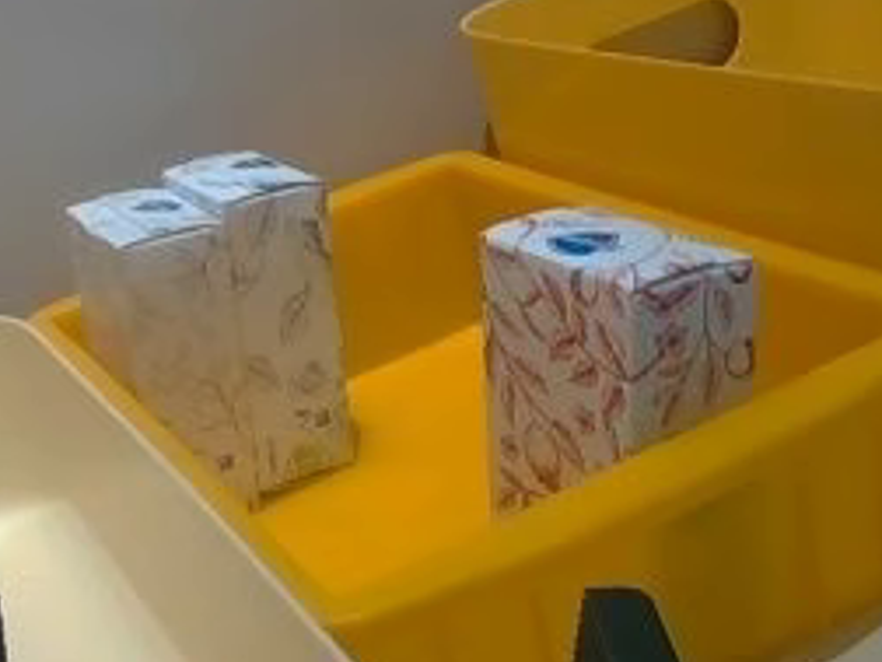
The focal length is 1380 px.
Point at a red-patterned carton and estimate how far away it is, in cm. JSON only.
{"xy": [617, 320], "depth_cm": 29.8}
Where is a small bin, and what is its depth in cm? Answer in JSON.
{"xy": [782, 516], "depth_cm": 31.1}
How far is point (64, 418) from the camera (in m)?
0.430
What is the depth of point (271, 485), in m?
0.450
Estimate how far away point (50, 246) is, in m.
0.488
